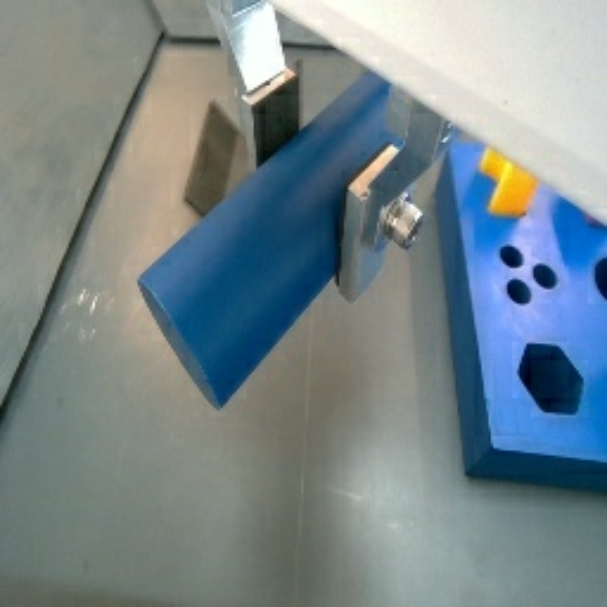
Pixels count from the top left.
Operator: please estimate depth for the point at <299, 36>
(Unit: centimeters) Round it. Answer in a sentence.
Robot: The point at <299, 36> appears at a camera distance of 52 cm.
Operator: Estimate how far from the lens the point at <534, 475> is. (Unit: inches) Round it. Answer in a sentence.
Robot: The distance between the lens and the point at <534, 475> is 10 in.
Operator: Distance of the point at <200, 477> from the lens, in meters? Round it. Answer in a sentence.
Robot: In camera coordinates, the point at <200, 477> has a depth of 0.28 m.
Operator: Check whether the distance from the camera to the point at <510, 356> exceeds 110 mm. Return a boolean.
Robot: true
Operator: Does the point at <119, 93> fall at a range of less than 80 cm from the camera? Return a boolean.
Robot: true
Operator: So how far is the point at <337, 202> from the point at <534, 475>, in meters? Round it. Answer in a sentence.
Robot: The 3D distance between the point at <337, 202> and the point at <534, 475> comes to 0.24 m.
